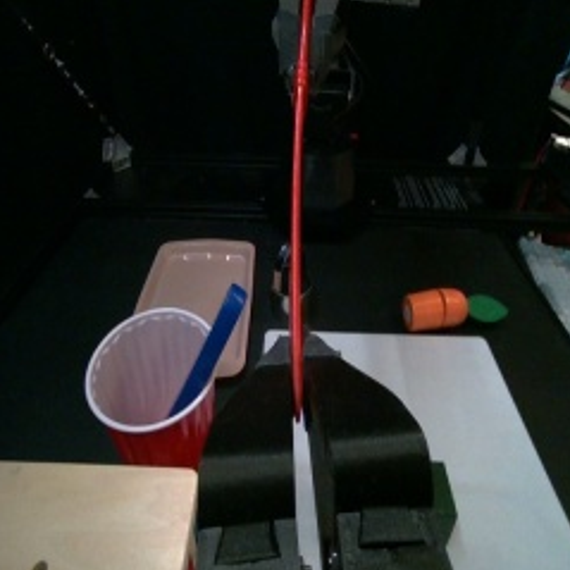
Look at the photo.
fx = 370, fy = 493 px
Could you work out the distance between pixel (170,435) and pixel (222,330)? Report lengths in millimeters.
approx 60 millimeters

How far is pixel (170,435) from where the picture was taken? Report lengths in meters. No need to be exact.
The depth is 0.24 meters.

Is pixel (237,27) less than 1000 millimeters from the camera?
Yes.

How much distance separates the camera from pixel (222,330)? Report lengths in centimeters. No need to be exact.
24 centimeters or so.

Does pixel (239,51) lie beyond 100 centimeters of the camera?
No.

